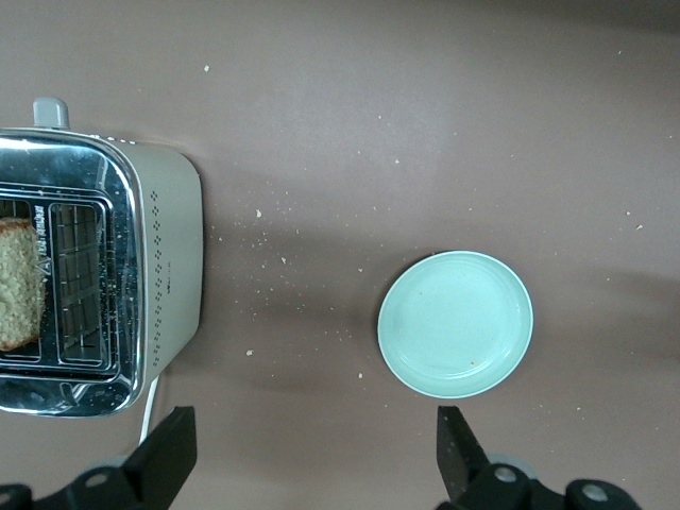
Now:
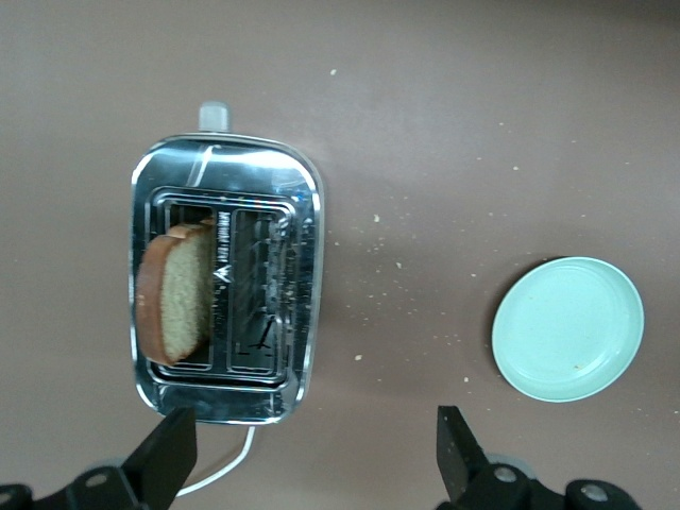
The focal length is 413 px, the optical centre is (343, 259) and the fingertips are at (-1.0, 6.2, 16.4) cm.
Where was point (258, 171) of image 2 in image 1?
[68, 165]
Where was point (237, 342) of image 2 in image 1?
[74, 334]
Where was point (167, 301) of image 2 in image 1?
out of view
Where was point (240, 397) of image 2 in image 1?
[73, 389]
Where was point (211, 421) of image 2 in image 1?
[47, 413]
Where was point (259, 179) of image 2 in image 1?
[69, 173]
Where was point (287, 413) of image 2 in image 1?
[124, 405]
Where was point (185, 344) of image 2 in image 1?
[7, 336]
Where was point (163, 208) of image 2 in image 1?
out of view
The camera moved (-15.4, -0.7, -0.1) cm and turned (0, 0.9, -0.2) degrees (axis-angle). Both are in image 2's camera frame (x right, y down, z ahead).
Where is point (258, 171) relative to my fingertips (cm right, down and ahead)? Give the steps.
In image 1: (68, 165)
Lens distortion: small
Corrected for the turn = (68, 165) rotated by (0, -0.9, 0.2) degrees = (59, 163)
Disparity in x = 59 − 258 = -199 px
Pixels from centre = 59 − 343 = -284 px
Depth = (focal length × move right − pixels from centre × move ahead) ÷ disparity = (413 × (-15.4) − (-284) × (-0.1)) ÷ (-199) = (-6360.2 − 28.4) ÷ (-199) = -6388.6 ÷ (-199) = 32.1 cm
Right of the camera = (x − centre x) × depth ÷ focal length = (258 − 343) × 32.1 ÷ 413 = -6.6 cm
Down from the camera = (y − centre y) × depth ÷ focal length = (171 − 259) × 32.1 ÷ 413 = -6.8 cm
Offset = (right, down, depth) − fingertips = (-6.6, -6.8, 32.1) − (-1.0, 6.2, 16.4) = (-5.6, -13.0, 15.7) cm
Is that point where the fingertips would close? no
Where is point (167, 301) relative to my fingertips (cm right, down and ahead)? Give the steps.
In image 1: out of view, so can't triangulate
Estimated depth ≈ 29.8 cm
Right of the camera = (x − centre x) × depth ÷ focal length = (167 − 343) × 29.8 ÷ 413 = -12.7 cm
Down from the camera = (y − centre y) × depth ÷ focal length = (301 − 259) × 29.8 ÷ 413 = 3.0 cm
Offset = (right, down, depth) − fingertips = (-12.7, 3.0, 29.8) − (-1.0, 6.2, 16.4) = (-11.7, -3.2, 13.4) cm
Is that point where the fingertips would close? no
